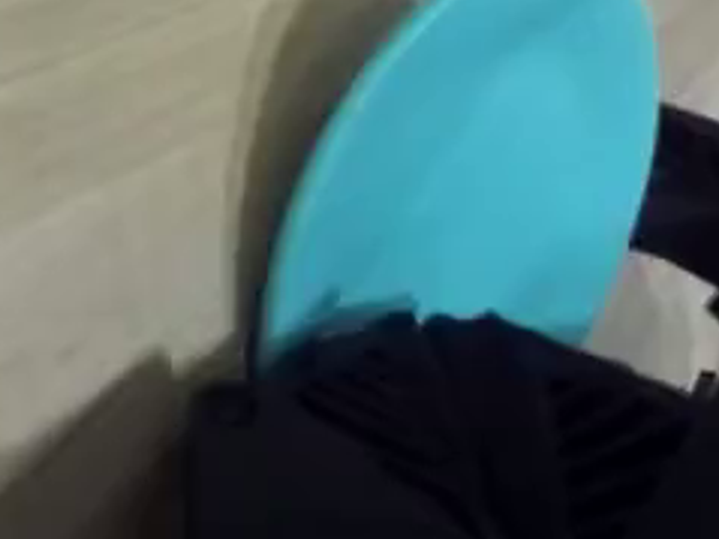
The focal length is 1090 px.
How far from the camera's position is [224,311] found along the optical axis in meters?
0.160

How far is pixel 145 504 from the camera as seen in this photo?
0.532 feet

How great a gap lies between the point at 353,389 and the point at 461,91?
0.057 meters

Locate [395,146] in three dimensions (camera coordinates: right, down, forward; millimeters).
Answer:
(6, -21, 188)

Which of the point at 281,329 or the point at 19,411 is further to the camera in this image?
the point at 281,329

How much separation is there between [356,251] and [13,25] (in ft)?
0.270

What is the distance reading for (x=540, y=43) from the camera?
20.0 centimetres

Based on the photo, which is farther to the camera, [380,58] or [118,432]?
[380,58]

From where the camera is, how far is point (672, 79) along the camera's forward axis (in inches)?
20.73

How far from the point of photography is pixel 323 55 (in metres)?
0.191

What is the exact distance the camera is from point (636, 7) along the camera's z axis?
0.209 meters

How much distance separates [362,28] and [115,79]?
0.255 ft

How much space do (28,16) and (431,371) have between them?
0.087 metres

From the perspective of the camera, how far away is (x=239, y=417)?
0.531ft

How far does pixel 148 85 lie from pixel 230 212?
2.7cm

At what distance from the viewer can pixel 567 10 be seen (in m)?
0.200

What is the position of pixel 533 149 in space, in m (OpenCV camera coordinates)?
(0.031, -0.022, 0.210)

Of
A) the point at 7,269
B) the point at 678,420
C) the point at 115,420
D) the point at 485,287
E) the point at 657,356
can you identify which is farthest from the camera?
the point at 657,356

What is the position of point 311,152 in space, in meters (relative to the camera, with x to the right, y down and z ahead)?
(-0.008, -0.018, 0.170)

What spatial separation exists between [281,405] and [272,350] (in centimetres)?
1.9

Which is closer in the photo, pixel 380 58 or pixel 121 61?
pixel 121 61

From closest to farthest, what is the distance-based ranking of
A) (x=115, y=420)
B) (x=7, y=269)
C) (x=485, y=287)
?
(x=7, y=269) < (x=115, y=420) < (x=485, y=287)

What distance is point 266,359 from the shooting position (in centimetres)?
18.0
